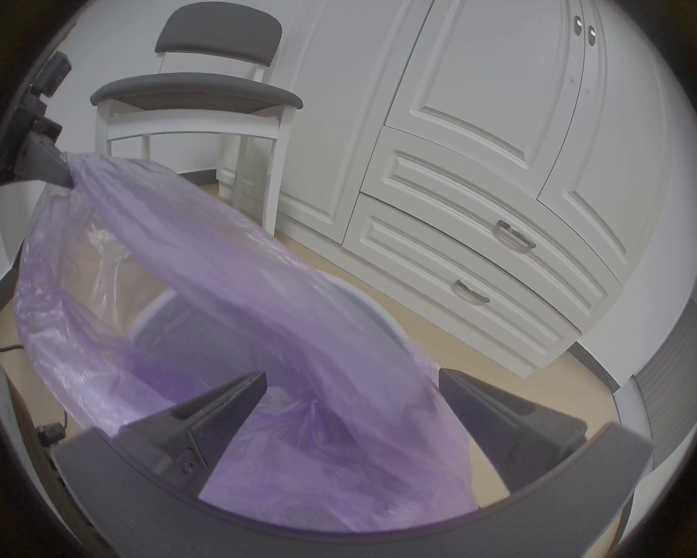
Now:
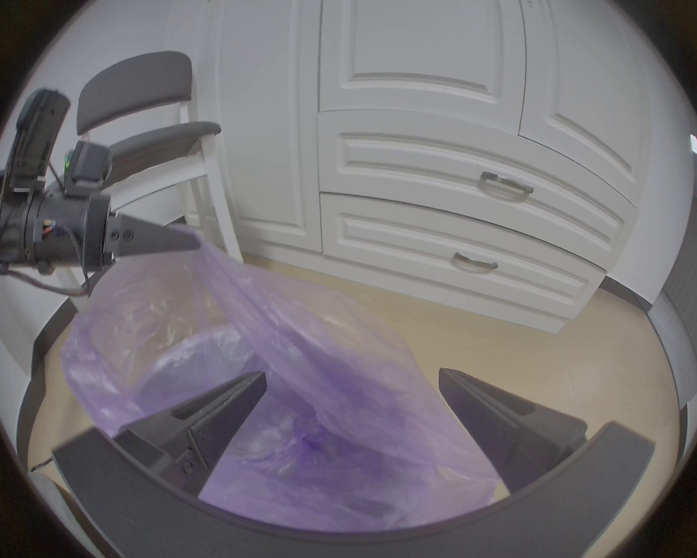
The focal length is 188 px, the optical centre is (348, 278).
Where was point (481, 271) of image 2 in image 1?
[475, 302]
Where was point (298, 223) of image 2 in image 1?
[329, 212]
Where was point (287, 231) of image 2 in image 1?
[316, 216]
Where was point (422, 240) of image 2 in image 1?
[433, 261]
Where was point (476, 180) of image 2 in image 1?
[492, 225]
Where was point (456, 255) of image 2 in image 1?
[458, 282]
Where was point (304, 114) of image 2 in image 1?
[370, 122]
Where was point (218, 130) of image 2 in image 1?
[300, 106]
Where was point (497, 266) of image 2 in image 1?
[488, 301]
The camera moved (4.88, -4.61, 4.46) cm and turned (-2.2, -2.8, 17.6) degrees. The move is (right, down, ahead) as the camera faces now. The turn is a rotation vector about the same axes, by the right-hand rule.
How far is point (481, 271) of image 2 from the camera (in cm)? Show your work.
Match in image 1: (475, 302)
Lens distortion: too large to triangulate
Depth by eye ≈ 39.9 cm
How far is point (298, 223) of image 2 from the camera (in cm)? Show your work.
Match in image 1: (329, 212)
Lens distortion: small
Without the rotation = (329, 212) rotated by (2.2, 2.8, -17.6) degrees = (318, 212)
Disparity in x = 318 − 298 = 20 px
Pixels from centre = 318 − 348 = -30 px
Depth = (focal length × move right − pixels from centre × move ahead) / disparity = (188 × 4.88 − (-30) × 4.46) / 20 = (917.44 − (-133.8)) / 20 = 1051.24 / 20 = 52.6 cm
